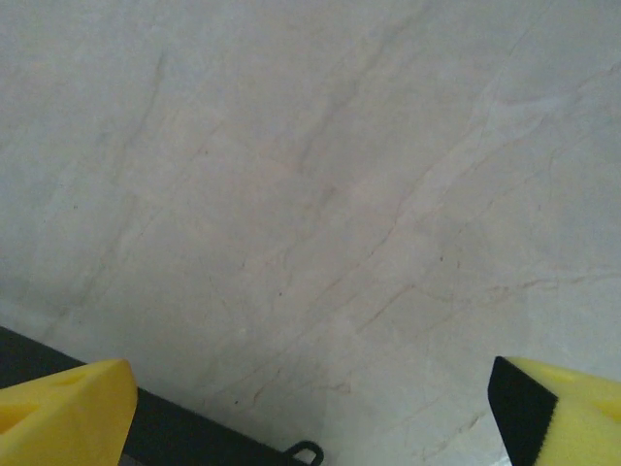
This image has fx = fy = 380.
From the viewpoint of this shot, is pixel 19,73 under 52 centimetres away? yes
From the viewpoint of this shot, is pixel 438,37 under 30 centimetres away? yes
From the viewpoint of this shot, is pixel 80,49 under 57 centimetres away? yes
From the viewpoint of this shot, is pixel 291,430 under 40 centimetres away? yes
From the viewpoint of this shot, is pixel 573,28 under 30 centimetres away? yes
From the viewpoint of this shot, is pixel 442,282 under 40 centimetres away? yes
